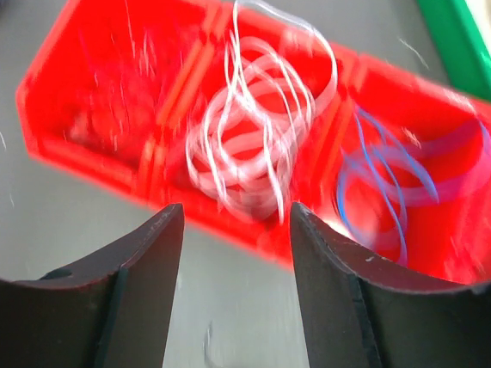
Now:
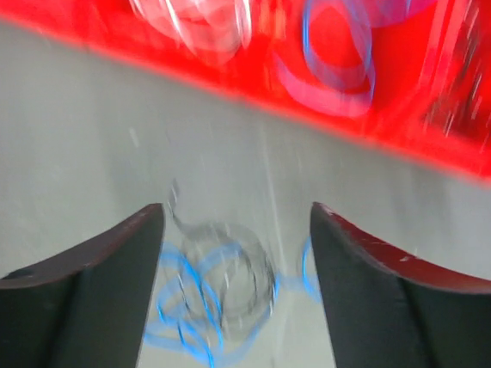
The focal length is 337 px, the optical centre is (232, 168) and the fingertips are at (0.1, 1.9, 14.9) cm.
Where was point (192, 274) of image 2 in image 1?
out of view
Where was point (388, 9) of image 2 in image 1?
[415, 195]
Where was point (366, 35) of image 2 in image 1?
[396, 209]
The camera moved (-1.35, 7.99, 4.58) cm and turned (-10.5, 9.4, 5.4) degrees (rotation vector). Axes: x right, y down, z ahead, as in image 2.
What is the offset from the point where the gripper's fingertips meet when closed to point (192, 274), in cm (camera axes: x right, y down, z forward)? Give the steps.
Match in image 1: out of view, so can't triangulate
Estimated depth ~ 28.5 cm
Right of the camera = (x - centre x) * depth / focal length = (192 - 232) * 28.5 / 337 = -3.4 cm
Down from the camera = (y - centre y) * depth / focal length = (274 - 168) * 28.5 / 337 = 9.0 cm
Offset = (right, down, depth) - fingertips = (-3.4, 9.0, 28.5) - (0.1, 1.9, 14.9) = (-3.5, 7.1, 13.6) cm
Is that point where the fingertips would close? no
